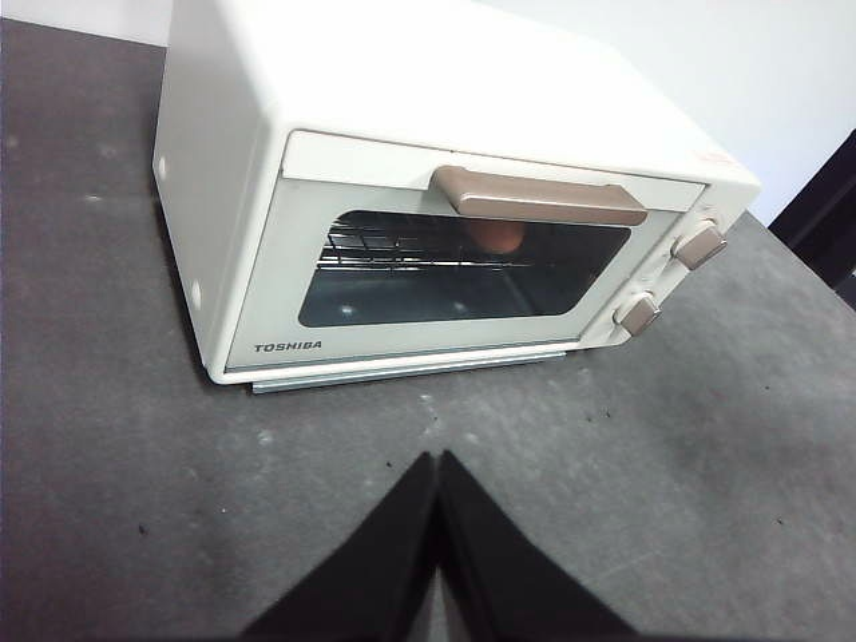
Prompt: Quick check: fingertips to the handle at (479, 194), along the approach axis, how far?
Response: about 18.0cm

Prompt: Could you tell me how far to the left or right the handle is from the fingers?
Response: 1.8cm right

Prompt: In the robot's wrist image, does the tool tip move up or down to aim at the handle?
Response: up

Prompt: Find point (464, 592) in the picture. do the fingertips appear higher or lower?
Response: higher

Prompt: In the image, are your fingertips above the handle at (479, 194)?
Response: no

